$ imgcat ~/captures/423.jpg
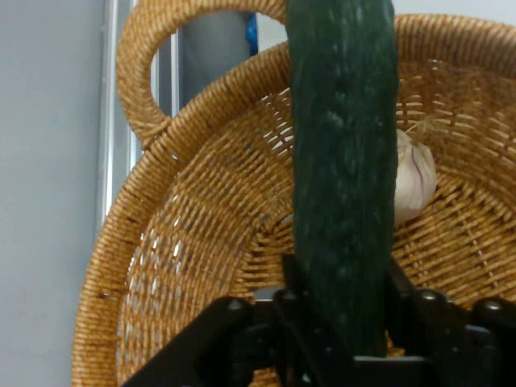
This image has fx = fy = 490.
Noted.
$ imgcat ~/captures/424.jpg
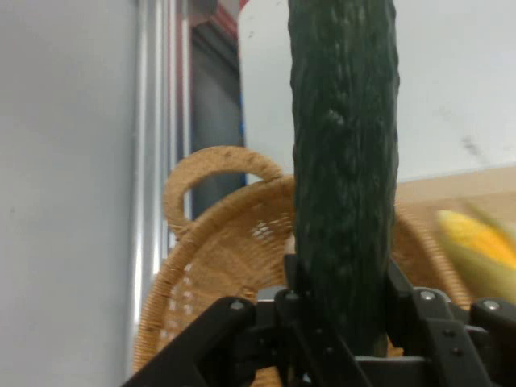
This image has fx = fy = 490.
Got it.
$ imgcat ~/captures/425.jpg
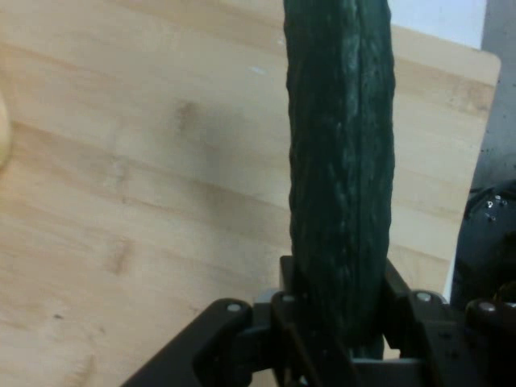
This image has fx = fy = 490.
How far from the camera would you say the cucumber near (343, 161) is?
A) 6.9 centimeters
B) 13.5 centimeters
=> B
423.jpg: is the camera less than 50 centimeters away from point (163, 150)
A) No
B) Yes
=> B
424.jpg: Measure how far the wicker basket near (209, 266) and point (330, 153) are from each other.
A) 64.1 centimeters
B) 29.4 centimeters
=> B
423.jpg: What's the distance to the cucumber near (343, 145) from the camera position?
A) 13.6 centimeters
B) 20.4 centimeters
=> A
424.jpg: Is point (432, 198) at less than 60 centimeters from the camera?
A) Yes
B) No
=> A
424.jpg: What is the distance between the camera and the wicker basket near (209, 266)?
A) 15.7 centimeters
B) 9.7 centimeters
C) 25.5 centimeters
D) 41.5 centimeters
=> D
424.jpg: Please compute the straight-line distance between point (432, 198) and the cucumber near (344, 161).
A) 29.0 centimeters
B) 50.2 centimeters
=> A
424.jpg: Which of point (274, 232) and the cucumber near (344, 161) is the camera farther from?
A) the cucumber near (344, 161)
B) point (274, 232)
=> B
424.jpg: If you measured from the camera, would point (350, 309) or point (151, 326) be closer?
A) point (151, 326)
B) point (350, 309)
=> B
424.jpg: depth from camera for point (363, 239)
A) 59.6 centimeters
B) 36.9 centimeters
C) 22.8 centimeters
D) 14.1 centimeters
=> D
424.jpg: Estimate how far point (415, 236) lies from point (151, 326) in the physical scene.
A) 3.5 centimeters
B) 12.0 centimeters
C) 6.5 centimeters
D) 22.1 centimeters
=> D
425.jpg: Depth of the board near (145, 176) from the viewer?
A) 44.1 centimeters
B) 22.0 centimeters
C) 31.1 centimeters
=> C
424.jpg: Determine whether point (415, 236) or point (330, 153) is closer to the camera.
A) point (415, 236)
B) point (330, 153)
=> B
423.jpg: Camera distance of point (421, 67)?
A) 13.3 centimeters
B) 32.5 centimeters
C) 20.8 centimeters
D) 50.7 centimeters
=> C
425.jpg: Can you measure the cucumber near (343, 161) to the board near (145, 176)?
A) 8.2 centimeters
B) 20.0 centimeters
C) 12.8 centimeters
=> B
